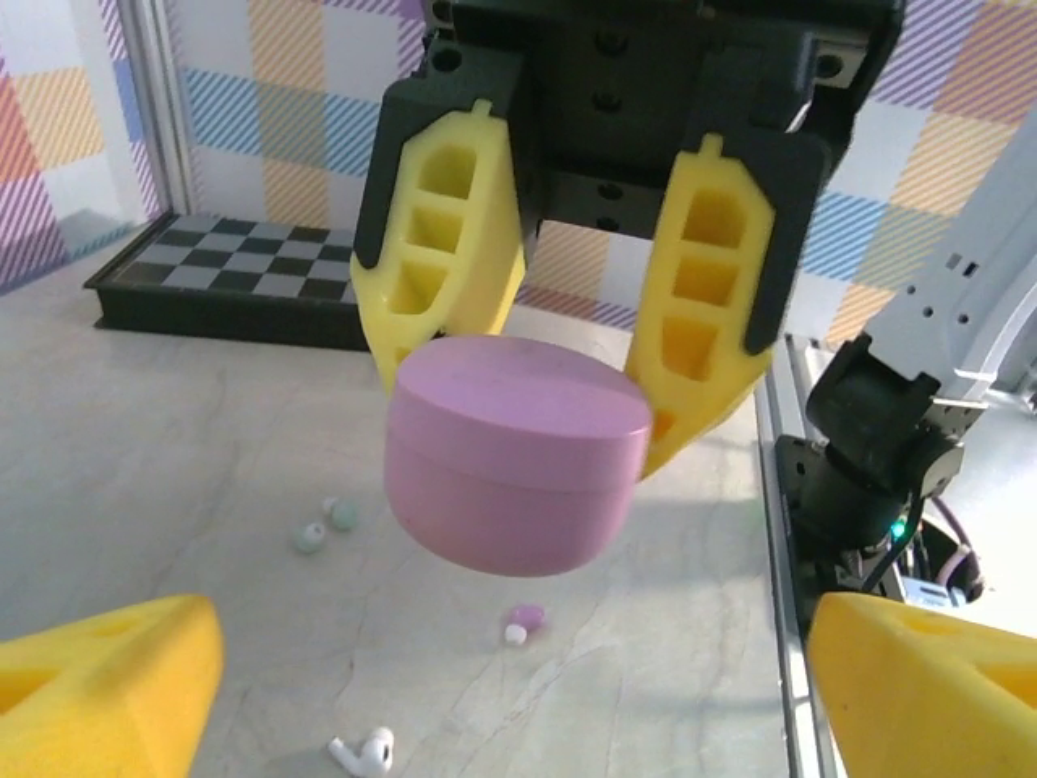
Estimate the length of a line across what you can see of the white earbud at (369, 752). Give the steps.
True size ≈ 3.0 cm
Opposite edges: (329, 752), (392, 752)
Size in the image = 392 - 329 = 63 px
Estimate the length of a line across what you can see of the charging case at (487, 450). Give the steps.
True size ≈ 3.6 cm
Opposite edges: (385, 425), (632, 487)
Size in the image = √((632 - 385)² + (487 - 425)²) = 255 px
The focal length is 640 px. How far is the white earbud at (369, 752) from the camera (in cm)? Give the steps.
Depth = focal length × true size / size in the image = 640 × 3.0 / 63 = 30.5 cm
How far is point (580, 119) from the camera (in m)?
0.144
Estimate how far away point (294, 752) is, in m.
0.304
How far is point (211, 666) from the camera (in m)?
0.093
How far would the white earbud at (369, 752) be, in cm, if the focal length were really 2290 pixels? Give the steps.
Depth = focal length × true size / size in the image = 2290 × 3.0 / 63 = 109.0 cm
